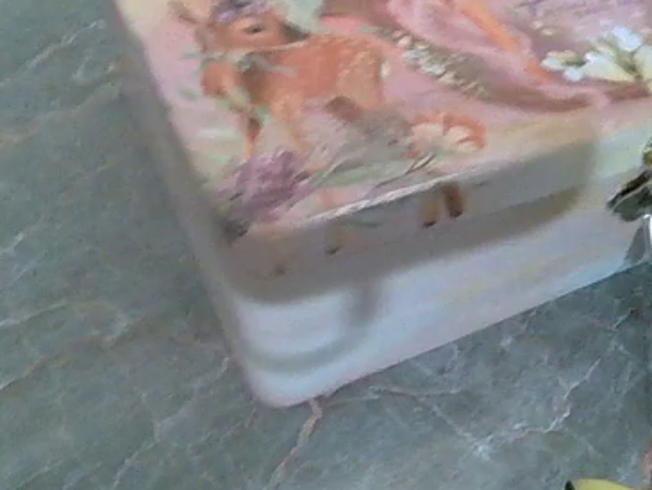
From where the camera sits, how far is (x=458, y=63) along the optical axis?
18.6 cm

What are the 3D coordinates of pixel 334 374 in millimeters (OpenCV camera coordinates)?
(3, 39, 210)

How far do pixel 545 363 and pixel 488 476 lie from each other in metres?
0.045

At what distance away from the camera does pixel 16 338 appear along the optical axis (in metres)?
0.228

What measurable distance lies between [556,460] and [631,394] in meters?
0.037

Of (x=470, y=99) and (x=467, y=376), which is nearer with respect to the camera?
(x=470, y=99)

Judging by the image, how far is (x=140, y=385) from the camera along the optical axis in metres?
0.219

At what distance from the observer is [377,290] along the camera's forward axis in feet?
0.593

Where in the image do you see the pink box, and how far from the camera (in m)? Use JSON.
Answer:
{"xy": [379, 61], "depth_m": 0.184}

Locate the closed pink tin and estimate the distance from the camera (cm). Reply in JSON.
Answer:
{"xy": [379, 25], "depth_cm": 19.4}

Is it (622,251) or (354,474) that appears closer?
(354,474)

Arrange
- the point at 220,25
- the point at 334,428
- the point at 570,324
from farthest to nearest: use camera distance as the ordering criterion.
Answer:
the point at 570,324, the point at 334,428, the point at 220,25

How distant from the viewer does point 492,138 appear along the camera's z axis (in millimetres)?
167

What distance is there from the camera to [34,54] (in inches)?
12.39

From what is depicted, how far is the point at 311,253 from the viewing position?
0.157 m

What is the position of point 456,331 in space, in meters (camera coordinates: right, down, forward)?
(0.042, 0.028, 0.222)

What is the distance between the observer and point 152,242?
0.253 meters

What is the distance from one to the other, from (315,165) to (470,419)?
0.331 feet
